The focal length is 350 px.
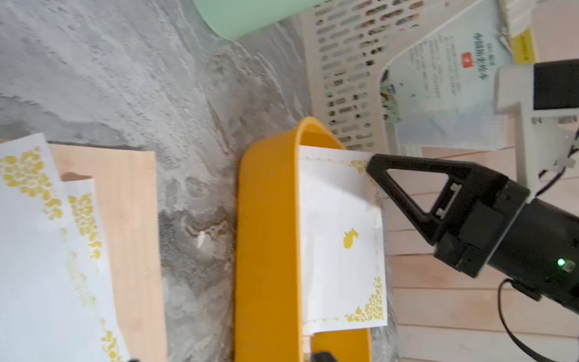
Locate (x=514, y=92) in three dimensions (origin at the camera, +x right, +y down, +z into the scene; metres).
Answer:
(0.150, -0.057, 0.272)

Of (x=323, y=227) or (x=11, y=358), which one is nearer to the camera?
(x=11, y=358)

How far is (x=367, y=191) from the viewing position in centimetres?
34.4

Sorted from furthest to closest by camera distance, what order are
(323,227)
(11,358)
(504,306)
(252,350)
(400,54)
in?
(504,306), (400,54), (323,227), (252,350), (11,358)

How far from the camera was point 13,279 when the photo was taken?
0.14 metres

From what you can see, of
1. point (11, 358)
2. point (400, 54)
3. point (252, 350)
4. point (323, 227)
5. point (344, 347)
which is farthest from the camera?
point (400, 54)

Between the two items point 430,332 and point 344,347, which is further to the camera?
point 430,332

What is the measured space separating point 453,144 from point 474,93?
108 mm

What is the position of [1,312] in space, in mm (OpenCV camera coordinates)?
(-121, 52, 131)

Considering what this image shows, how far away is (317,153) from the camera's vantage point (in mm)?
312

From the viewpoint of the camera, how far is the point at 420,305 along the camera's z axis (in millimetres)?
786

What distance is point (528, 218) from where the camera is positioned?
0.27 meters

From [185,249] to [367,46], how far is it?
13.64 inches

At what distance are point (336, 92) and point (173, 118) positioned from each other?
0.916 ft

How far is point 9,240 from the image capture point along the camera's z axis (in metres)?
0.14

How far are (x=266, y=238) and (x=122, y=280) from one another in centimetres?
11.3

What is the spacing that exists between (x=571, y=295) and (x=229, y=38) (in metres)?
0.31

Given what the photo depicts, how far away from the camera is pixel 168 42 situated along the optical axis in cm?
25.1

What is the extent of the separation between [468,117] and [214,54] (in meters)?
0.39

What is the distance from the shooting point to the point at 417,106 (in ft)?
1.59

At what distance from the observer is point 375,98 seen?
460 mm

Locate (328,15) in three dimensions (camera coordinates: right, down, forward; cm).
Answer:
(4.8, -20.7, 48.3)

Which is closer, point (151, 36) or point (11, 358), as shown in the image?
point (11, 358)
